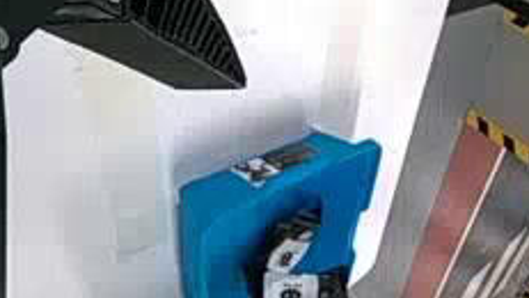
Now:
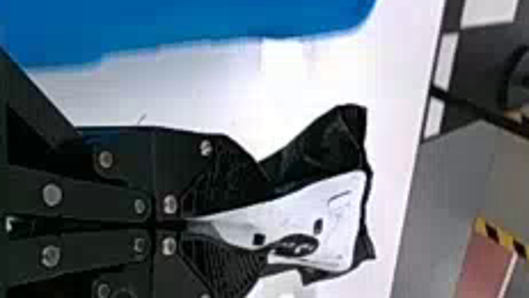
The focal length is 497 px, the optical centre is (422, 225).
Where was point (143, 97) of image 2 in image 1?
out of view
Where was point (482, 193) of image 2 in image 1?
[476, 86]
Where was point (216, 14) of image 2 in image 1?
out of view
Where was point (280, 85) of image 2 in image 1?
out of view
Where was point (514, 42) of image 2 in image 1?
out of view
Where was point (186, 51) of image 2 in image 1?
out of view
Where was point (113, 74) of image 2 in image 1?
out of view
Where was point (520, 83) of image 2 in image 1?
out of view
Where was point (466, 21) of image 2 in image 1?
out of view
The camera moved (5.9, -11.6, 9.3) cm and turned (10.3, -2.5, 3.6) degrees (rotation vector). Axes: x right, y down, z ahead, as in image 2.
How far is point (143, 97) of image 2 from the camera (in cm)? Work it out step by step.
Match in image 1: out of view, so can't triangulate
Depth ~ 29.5 cm
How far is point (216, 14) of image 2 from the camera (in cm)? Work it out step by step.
Match in image 1: out of view, so can't triangulate
Depth ~ 23.8 cm
